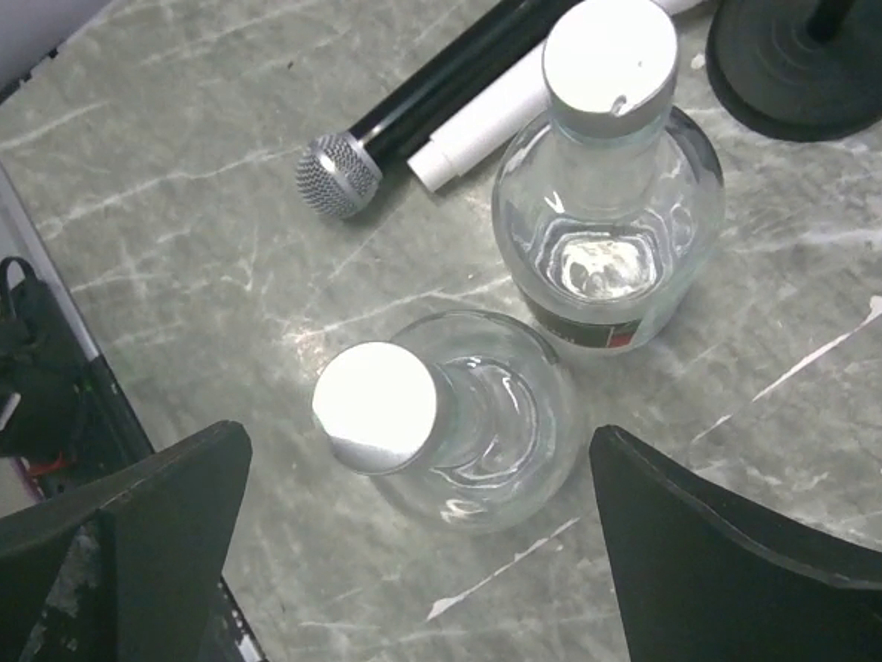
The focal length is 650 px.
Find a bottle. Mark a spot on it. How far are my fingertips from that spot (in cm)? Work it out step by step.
Where the fingertips would meet: pixel (415, 435), depth ≈ 14.9 cm
Bottle: pixel (610, 207), depth ≈ 21.9 cm
Ahead = object depth − fingertip depth = 21.9 − 14.9 = 7.0 cm
Right of the fingertips ≈ 6.4 cm
Down from the fingertips ≈ -6.8 cm
Total distance = √(ahead² + right² + down²) = √(7.0² + 6.4² + (-6.8)²) = 11.7 cm
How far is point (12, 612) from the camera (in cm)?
7.0
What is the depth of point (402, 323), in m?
0.41
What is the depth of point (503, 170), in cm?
27.5
